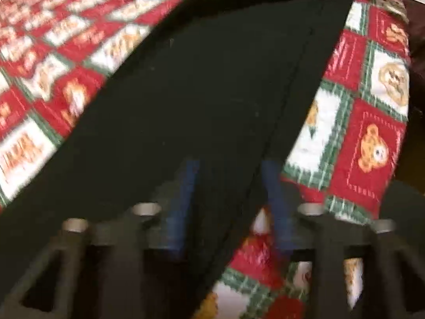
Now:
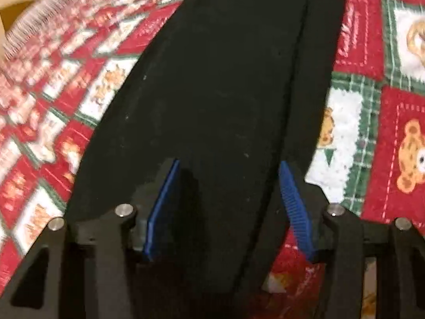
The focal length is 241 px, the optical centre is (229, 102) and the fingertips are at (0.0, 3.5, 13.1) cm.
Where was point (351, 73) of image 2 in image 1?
[335, 82]
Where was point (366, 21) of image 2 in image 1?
[352, 52]
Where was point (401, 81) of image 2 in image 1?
[369, 98]
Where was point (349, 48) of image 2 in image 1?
[336, 65]
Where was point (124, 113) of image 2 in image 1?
[139, 74]
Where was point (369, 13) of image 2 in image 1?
[355, 47]
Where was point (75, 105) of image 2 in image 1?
[84, 55]
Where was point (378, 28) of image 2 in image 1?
[360, 59]
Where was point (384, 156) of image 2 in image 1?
[350, 142]
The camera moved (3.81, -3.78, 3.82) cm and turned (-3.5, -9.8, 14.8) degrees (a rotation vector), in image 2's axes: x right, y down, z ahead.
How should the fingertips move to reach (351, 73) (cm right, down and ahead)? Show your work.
Same point in image 1: (335, 82)
Lens distortion: large, but it has little effect on this depth
Corrected for the turn = (335, 82) rotated by (3.5, 9.8, -14.8) degrees = (378, 30)
Disparity in y = 30 - 73 = -43 px
Pixels from centre = 30 - 102 = -72 px
Depth = (focal length * move down - pixels from centre * move ahead) / disparity = (241 * (-3.78) - (-72) * 3.82) / (-43) = (-910.98 - (-275.04)) / (-43) = -635.94 / (-43) = 14.8 cm
Right of the camera ≈ 8.2 cm
Down from the camera ≈ -1.9 cm
Offset = (right, down, depth) - fingertips = (8.2, -1.9, 14.8) - (0.0, 3.5, 13.1) = (8.2, -5.4, 1.7) cm
Between the fingers? no
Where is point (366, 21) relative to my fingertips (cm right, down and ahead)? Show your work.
Same point in image 1: (352, 52)
Lens distortion: large, but it has little effect on this depth
Corrected for the turn = (352, 52) rotated by (3.5, 9.8, -14.8) degrees = (390, -9)
Disparity in y = -9 - 21 = -30 px
Pixels from centre = -9 - 102 = -111 px
Depth = (focal length * move down - pixels from centre * move ahead) / disparity = (241 * (-3.78) - (-111) * 3.82) / (-30) = (-910.98 - (-424.02)) / (-30) = -486.96 / (-30) = 16.2 cm
Right of the camera ≈ 10.9 cm
Down from the camera ≈ -6.4 cm
Offset = (right, down, depth) - fingertips = (10.9, -6.4, 16.2) - (0.0, 3.5, 13.1) = (10.9, -9.9, 3.1) cm
Between the fingers? no
